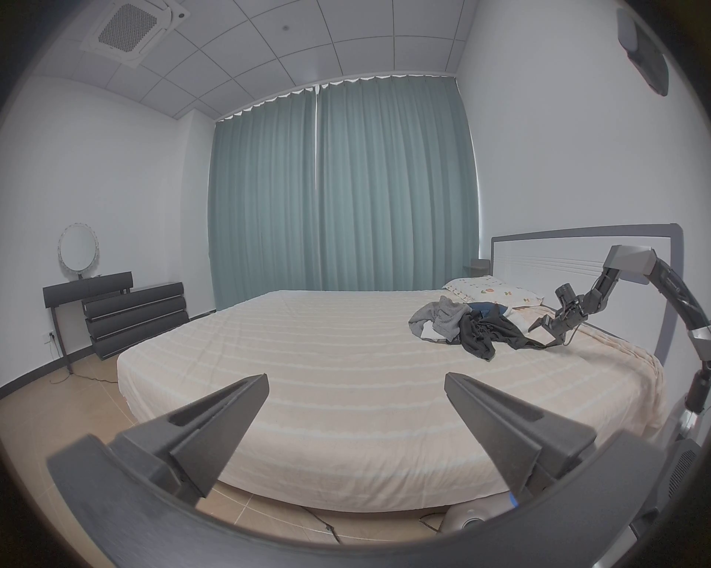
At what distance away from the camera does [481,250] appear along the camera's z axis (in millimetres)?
1708

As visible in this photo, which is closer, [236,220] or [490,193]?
[490,193]

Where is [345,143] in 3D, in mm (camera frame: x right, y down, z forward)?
(-95, -1505, 1780)

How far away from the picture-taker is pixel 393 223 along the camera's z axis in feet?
6.067

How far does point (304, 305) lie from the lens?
124.4cm

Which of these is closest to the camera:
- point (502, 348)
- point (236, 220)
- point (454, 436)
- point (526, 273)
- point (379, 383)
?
point (454, 436)

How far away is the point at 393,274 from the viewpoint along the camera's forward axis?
6.331 feet

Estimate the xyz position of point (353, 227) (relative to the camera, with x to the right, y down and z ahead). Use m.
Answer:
(-0.015, -0.571, 1.920)

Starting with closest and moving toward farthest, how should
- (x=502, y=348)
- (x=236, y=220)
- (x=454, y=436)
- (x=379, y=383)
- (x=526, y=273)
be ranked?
1. (x=454, y=436)
2. (x=379, y=383)
3. (x=502, y=348)
4. (x=526, y=273)
5. (x=236, y=220)

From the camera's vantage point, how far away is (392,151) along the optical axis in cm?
172.4

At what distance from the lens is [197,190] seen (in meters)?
1.952

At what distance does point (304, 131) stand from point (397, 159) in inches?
44.48

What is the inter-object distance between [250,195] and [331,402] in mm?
2455

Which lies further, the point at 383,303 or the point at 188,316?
the point at 188,316

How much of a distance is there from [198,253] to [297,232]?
1.457 metres

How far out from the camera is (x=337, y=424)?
328 millimetres

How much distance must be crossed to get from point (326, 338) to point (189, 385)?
48.9 centimetres

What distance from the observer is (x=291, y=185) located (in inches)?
76.85

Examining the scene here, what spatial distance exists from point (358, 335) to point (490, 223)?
5.291 ft

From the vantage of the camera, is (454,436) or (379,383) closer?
(454,436)

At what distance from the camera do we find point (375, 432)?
30.4 cm

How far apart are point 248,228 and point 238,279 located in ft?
2.181

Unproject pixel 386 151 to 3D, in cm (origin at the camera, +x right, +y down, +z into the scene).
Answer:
(33.3, -136.2, 173.3)
